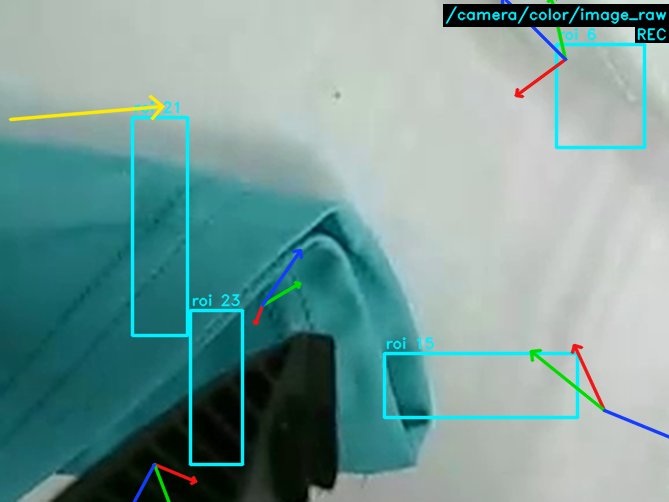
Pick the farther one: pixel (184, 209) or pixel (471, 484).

pixel (471, 484)

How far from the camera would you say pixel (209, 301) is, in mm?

194

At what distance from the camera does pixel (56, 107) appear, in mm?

195

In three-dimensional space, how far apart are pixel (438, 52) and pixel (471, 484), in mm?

95

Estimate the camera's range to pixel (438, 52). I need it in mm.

187

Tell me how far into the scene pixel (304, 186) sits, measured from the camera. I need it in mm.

199

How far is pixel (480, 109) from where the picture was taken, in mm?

191

